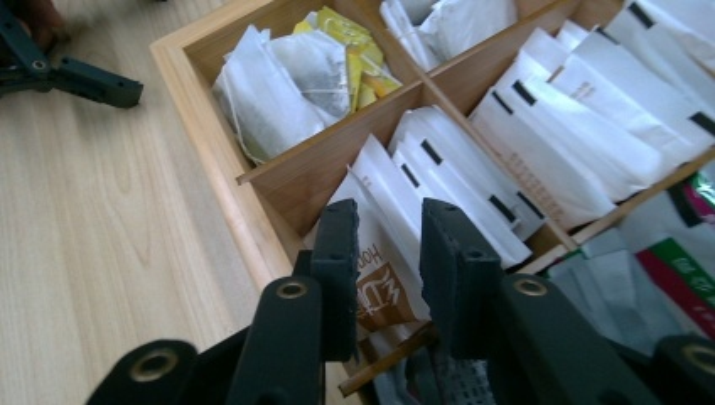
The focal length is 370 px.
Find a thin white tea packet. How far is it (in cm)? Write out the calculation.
Location: (425, 129)
Edges: (401, 121), (541, 215)
Apparent size = √((541 - 401)² + (215 - 121)²) = 169 px
Real size ≈ 5.4 cm
Depth = focal length · real size / apparent size = 370 · 5.4 / 169 = 11.8 cm
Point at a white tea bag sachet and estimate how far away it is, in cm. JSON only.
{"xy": [309, 53], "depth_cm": 14.2}
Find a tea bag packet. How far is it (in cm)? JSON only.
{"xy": [645, 37], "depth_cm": 11.7}
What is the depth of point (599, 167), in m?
0.10
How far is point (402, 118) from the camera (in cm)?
12.7
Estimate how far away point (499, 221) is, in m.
0.11
